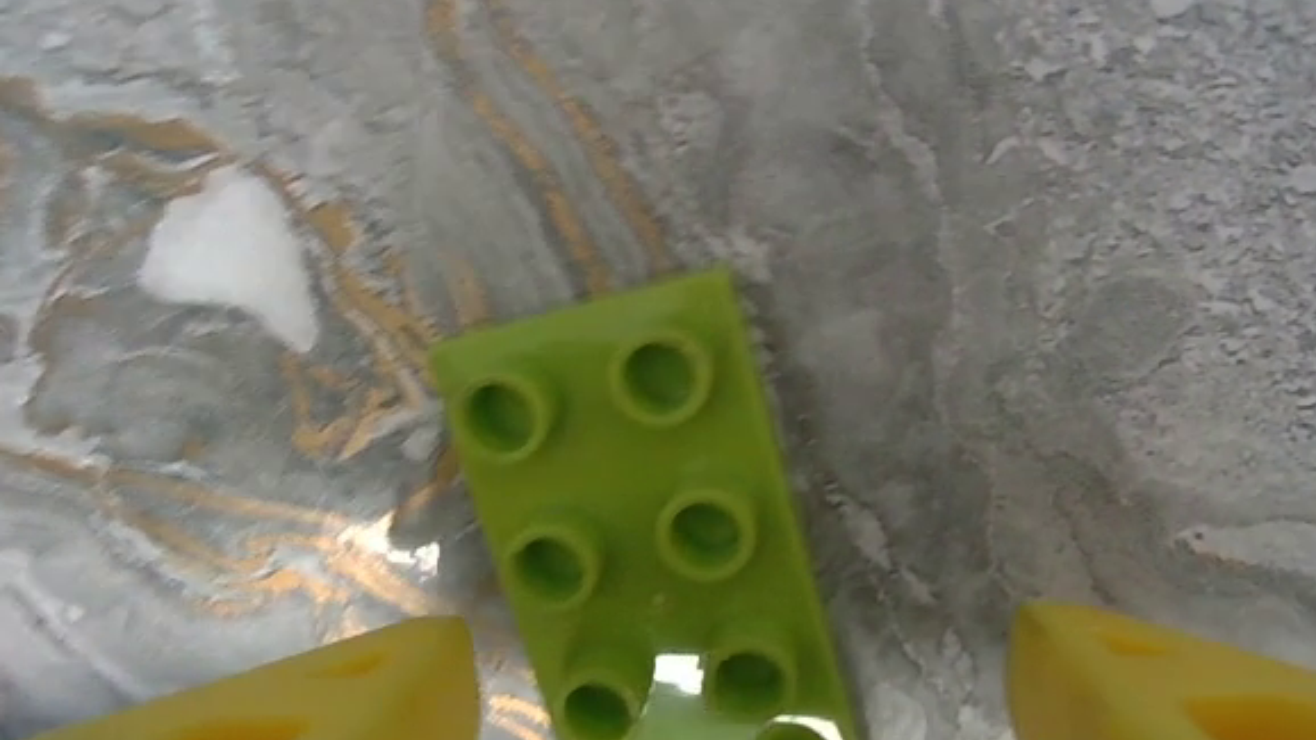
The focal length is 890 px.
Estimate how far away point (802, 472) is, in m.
0.098
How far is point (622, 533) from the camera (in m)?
0.090
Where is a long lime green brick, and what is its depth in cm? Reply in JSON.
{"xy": [609, 417], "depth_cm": 8.7}
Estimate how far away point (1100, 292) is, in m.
0.092
